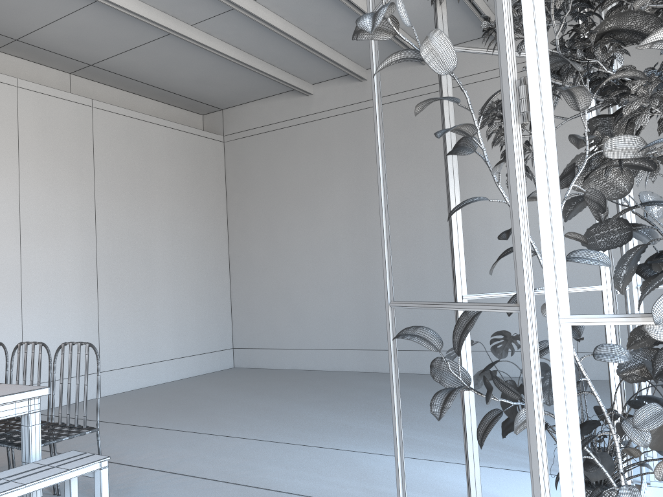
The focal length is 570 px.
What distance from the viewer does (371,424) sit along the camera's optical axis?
508 centimetres

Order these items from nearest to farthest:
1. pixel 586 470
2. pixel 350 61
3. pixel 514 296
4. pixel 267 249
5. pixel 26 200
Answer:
pixel 514 296 → pixel 586 470 → pixel 26 200 → pixel 350 61 → pixel 267 249

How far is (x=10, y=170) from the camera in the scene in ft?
21.4

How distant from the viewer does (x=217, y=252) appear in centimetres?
933

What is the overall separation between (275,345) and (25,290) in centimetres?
372

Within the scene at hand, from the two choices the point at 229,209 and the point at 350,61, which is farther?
the point at 229,209

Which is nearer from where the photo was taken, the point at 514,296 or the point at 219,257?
the point at 514,296

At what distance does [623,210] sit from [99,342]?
6711 millimetres

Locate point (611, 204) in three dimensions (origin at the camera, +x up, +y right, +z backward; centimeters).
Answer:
(51, 319, -655)

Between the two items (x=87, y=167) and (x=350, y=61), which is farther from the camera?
(x=350, y=61)

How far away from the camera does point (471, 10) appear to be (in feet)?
20.6

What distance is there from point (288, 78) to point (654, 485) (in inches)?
263

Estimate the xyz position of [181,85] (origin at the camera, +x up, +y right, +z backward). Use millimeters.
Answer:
(2413, -2213, -8476)

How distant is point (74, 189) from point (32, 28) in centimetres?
190

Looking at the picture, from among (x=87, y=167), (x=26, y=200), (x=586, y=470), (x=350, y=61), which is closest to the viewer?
(x=586, y=470)

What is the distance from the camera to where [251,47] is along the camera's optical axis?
24.0ft

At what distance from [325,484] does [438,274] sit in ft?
14.5

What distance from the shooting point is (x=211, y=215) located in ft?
30.4

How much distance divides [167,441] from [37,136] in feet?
13.6

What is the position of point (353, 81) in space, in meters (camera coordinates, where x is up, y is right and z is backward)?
(2.43, 0.33, -8.38)

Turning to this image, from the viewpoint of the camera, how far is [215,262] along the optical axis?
9.26 metres

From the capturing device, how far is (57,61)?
24.2 feet

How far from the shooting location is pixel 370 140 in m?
8.21
